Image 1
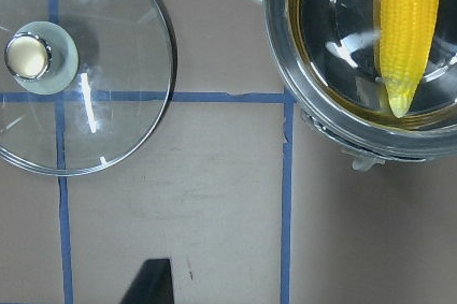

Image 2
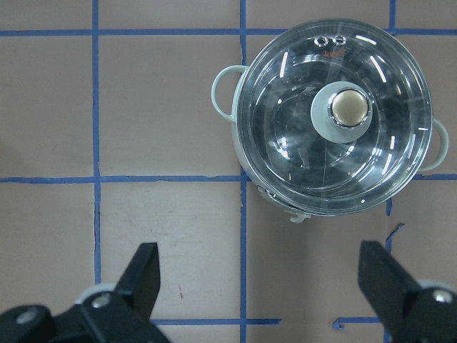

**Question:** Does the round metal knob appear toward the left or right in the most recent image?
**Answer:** right

